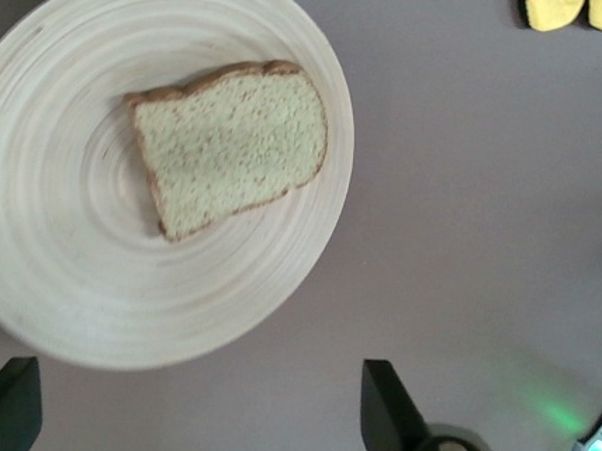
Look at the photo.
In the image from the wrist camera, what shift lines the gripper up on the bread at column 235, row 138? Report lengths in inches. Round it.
0 right; 3 up

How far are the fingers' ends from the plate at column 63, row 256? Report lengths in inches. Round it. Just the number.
10

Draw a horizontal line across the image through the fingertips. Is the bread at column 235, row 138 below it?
no

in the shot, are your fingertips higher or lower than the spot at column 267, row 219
lower

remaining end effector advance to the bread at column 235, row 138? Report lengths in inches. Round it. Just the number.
10

